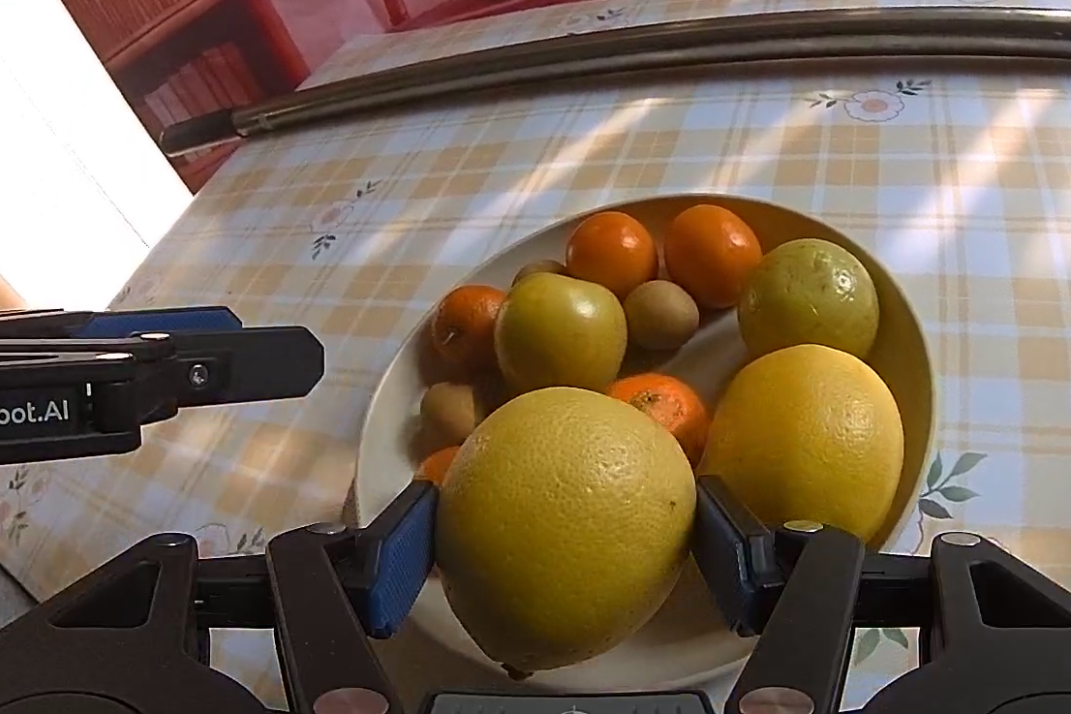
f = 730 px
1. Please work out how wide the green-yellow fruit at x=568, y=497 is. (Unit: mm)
Best guess: 49 mm.
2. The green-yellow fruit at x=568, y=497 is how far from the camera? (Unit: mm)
The green-yellow fruit at x=568, y=497 sits about 112 mm away.
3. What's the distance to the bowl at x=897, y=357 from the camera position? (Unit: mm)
About 210 mm from the camera.
